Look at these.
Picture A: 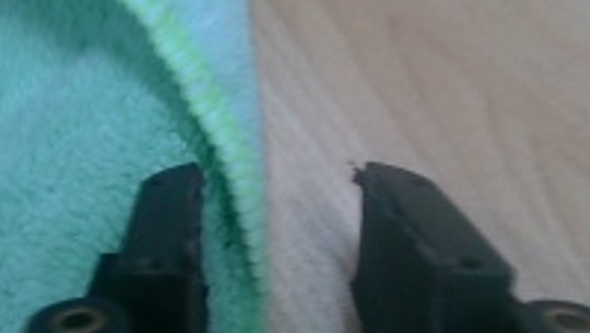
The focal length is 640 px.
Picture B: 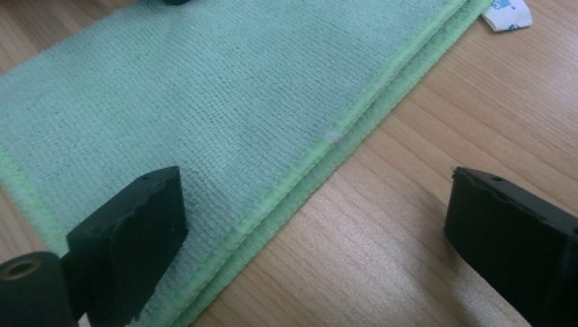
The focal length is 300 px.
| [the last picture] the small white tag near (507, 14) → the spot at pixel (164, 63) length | 15.4 cm |
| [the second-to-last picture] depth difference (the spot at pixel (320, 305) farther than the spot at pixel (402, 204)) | 2.8 cm |
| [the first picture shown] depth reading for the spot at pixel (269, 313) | 10.8 cm |
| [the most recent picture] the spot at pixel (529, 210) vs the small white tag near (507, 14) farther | the small white tag near (507, 14) |
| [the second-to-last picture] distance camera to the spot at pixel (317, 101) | 13.5 cm |
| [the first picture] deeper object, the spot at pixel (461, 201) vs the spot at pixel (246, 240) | the spot at pixel (461, 201) |
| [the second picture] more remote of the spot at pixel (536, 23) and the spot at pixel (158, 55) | the spot at pixel (536, 23) |
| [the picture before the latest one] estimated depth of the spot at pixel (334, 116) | 13.3 cm |
